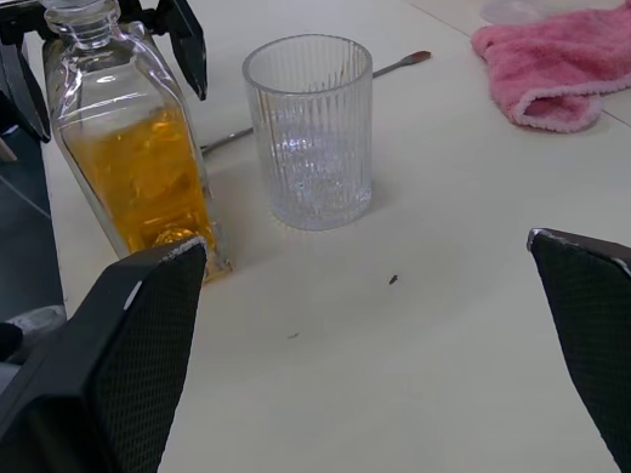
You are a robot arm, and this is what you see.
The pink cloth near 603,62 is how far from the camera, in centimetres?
About 35.8 centimetres.
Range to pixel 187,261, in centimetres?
Its depth is about 8.6 centimetres.
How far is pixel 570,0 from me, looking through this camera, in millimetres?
It's roughly 492 millimetres from the lens.
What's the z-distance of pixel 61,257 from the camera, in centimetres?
Close to 28.8 centimetres.
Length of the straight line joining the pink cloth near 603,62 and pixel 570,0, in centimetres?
It comes to 18.5 centimetres.
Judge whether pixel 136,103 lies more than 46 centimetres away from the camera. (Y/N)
N
